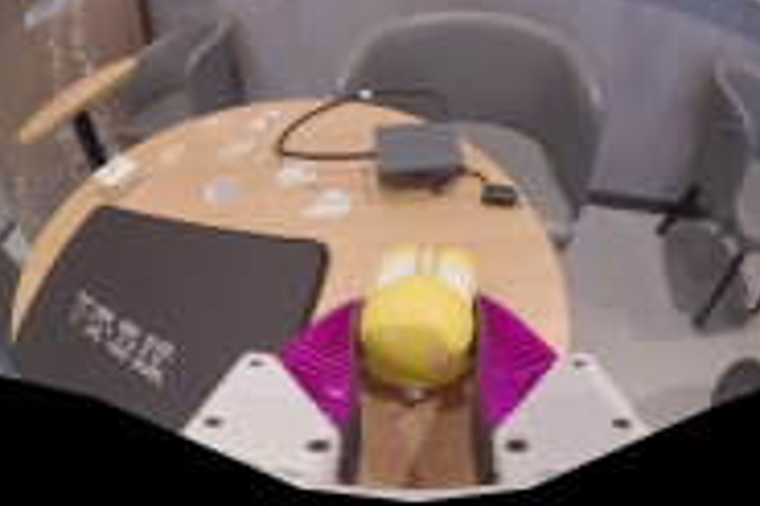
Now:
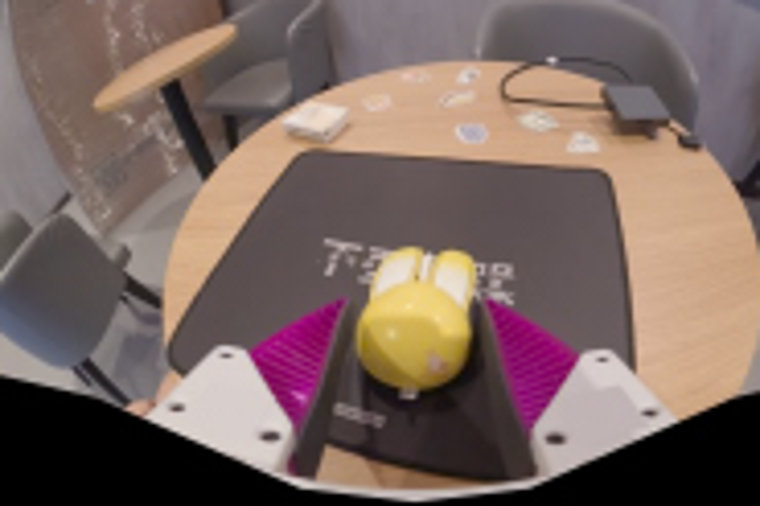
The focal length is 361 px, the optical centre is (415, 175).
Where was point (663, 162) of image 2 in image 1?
[434, 228]
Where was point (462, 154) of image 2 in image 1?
[198, 216]
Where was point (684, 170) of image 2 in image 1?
[462, 240]
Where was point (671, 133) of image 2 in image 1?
[478, 183]
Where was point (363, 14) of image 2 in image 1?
[268, 42]
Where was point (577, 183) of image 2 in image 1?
[283, 258]
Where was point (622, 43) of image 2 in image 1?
[520, 63]
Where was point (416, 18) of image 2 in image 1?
[317, 45]
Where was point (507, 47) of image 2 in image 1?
[385, 74]
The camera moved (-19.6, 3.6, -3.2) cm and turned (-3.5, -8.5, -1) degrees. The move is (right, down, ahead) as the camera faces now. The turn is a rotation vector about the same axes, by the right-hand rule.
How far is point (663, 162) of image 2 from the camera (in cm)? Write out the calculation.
In image 1: (434, 228)
Lens distortion: too large to triangulate
Depth ≈ 30.0 cm
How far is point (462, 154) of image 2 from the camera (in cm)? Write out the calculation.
In image 1: (198, 216)
Lens distortion: too large to triangulate
Depth ≈ 33.9 cm
